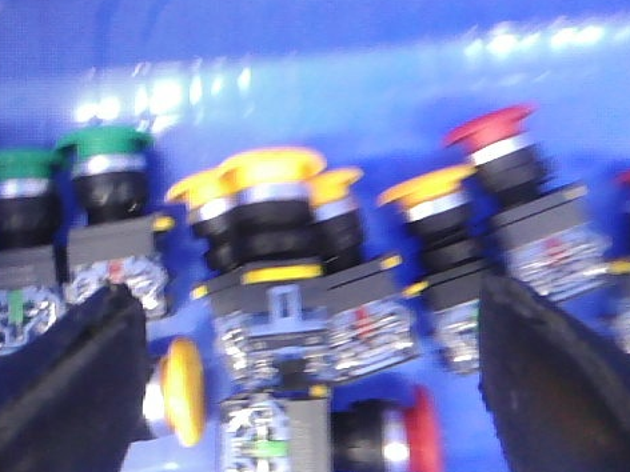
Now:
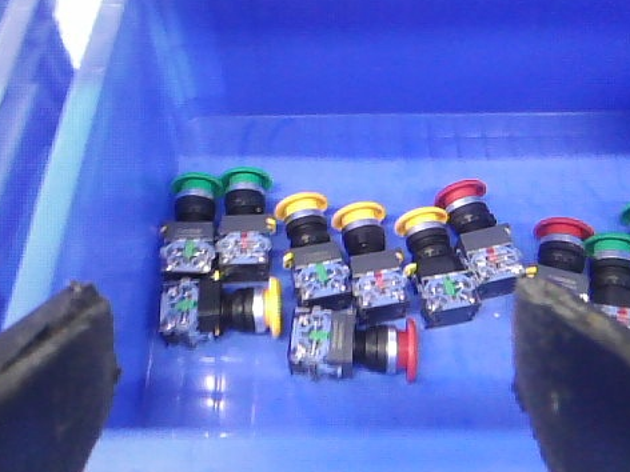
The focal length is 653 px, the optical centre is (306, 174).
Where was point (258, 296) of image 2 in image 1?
[153, 384]
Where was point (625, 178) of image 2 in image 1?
out of view
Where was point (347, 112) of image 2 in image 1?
out of view
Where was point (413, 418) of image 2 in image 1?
out of view
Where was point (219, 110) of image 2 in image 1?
out of view
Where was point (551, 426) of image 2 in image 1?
on the gripper
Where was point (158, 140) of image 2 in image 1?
out of view
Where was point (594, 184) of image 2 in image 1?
out of view
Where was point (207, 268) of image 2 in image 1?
hidden
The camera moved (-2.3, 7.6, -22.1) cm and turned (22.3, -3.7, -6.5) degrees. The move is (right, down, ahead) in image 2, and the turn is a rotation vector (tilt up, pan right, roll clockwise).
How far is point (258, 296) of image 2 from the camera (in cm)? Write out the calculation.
Same point in image 1: (153, 384)
Lens distortion: small
With the camera's turn undone = (153, 384) rotated by (-22.3, 3.7, 6.5) degrees = (123, 694)
Disparity in y = 694 - 296 = 398 px
Pixels from centre = 694 - 174 = 520 px
Depth = (focal length * move down - pixels from centre * move ahead) / disparity = (653 * 7.6 - 520 * (-22.1)) / 398 = (4962.8 - (-11492)) / 398 = 16454.8 / 398 = 41.3 cm
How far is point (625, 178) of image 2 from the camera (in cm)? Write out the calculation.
Same point in image 1: out of view, so can't triangulate
Depth ≈ 49.6 cm
